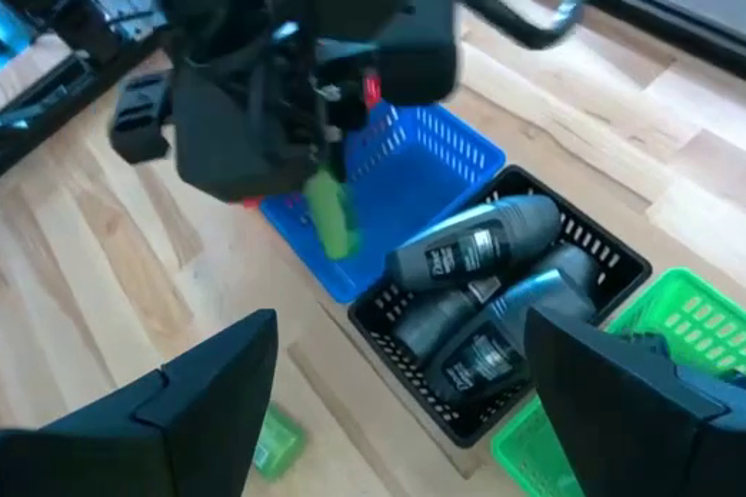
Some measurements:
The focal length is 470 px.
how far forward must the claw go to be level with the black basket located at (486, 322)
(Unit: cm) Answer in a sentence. The fingertips would draw level with the black basket located at (486, 322) after a forward move of 13.8 cm.
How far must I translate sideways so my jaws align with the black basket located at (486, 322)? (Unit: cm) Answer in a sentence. Lining my fingers up with the black basket located at (486, 322) takes a sideways move of 5.6 cm right.
